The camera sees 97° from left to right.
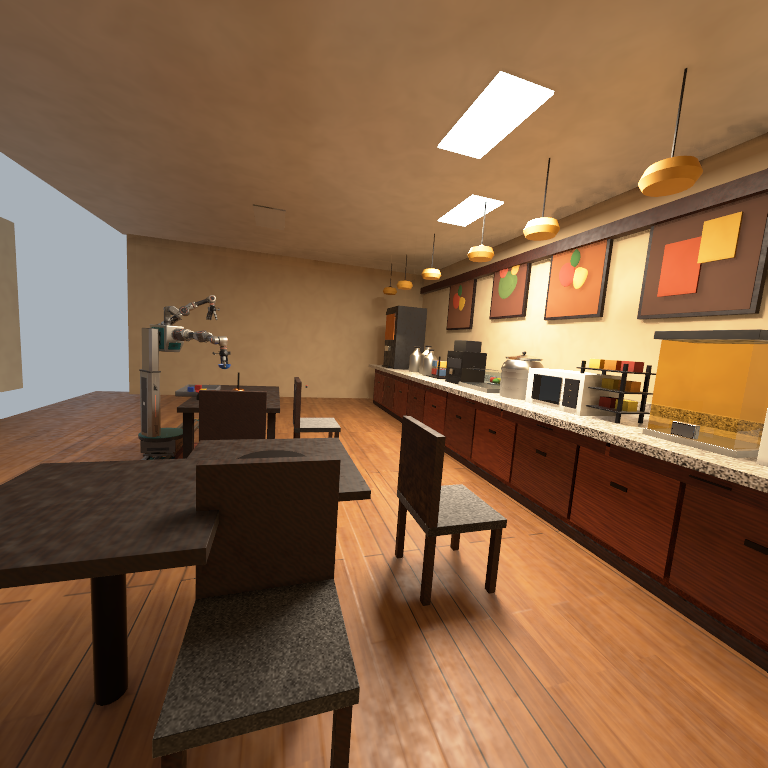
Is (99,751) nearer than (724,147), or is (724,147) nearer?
(99,751)

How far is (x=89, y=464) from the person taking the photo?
1447 millimetres

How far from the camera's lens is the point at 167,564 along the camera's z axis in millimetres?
916

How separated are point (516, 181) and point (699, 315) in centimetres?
214.8

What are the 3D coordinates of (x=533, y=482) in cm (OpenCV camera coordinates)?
(130.7, 86.1, 295.4)

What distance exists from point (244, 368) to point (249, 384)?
37.6cm

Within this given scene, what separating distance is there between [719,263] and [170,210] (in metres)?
6.703

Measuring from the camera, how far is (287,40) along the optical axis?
2079mm

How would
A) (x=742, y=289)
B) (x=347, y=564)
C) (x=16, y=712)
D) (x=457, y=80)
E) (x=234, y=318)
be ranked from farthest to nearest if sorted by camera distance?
(x=234, y=318) > (x=742, y=289) > (x=457, y=80) > (x=347, y=564) > (x=16, y=712)

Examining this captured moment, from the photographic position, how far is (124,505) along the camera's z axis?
3.721ft

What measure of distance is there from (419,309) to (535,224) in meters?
3.723

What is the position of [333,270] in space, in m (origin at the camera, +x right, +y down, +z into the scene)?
(-1.177, -2.646, 7.877)

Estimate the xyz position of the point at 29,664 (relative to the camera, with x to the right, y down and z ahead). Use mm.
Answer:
(-1418, 1122, 1351)

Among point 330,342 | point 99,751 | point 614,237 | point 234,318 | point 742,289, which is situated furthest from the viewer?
point 330,342

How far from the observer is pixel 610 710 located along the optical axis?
1329 mm

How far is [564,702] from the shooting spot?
134.8 cm

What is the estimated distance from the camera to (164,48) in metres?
2.201

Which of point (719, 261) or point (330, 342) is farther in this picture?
point (330, 342)

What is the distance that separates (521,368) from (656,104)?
2167 millimetres

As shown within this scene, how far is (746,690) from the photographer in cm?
145.1

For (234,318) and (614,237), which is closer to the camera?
(614,237)

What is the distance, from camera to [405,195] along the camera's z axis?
4100mm

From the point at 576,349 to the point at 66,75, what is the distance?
534.9 cm
